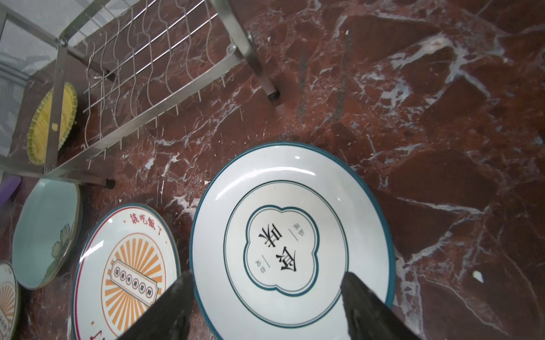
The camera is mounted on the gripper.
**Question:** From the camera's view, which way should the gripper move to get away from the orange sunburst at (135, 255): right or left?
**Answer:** right

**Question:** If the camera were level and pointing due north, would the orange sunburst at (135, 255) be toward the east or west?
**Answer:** west

